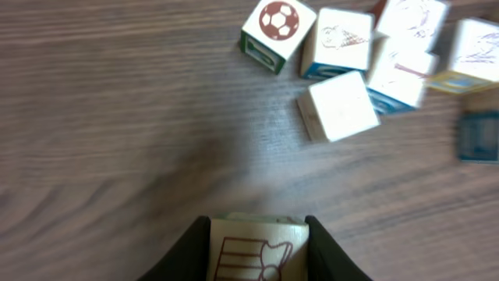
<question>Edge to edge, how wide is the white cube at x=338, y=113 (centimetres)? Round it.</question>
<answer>4</answer>
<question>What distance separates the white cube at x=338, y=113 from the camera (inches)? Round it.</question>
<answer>5</answer>
